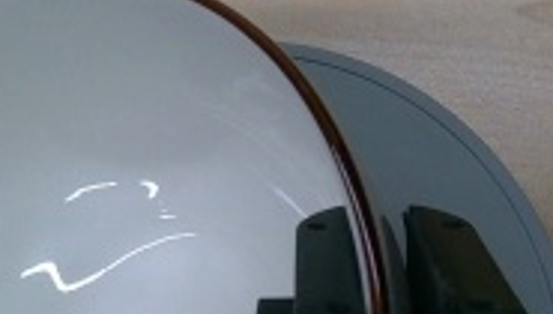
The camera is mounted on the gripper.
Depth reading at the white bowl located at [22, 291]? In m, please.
0.170
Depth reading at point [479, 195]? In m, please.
0.150
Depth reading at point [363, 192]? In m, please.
0.086
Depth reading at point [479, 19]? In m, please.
0.170
